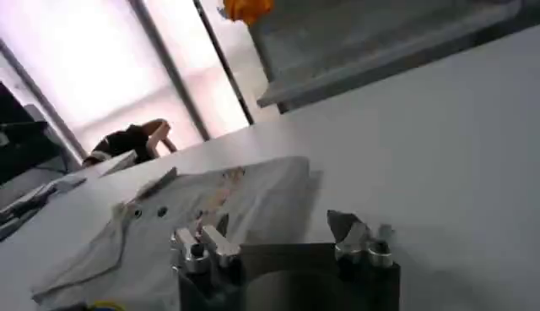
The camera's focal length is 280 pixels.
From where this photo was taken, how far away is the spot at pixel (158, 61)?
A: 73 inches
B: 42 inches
A
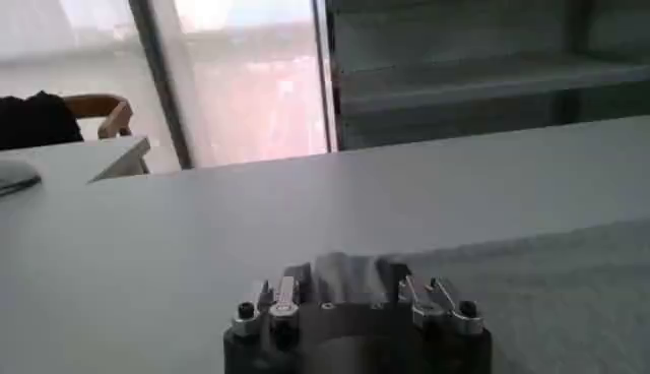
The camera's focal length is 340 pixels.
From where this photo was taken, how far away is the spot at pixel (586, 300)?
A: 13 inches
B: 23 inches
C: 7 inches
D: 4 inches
C
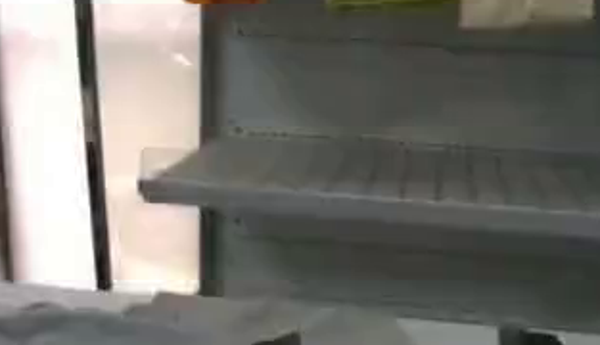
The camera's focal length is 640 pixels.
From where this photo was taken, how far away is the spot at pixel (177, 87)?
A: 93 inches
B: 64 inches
B
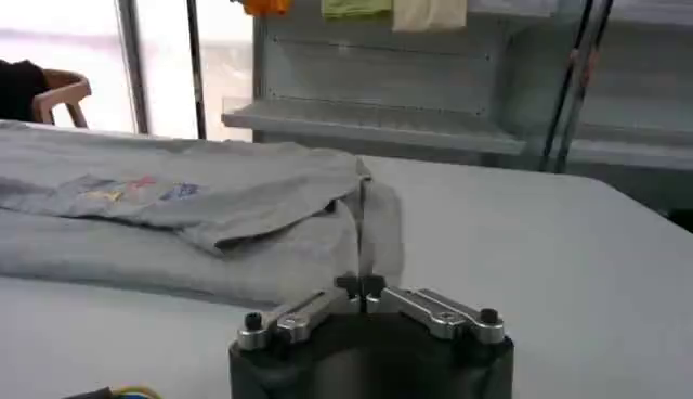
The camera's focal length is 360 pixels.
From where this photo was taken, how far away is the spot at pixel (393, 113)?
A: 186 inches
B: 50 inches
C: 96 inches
B
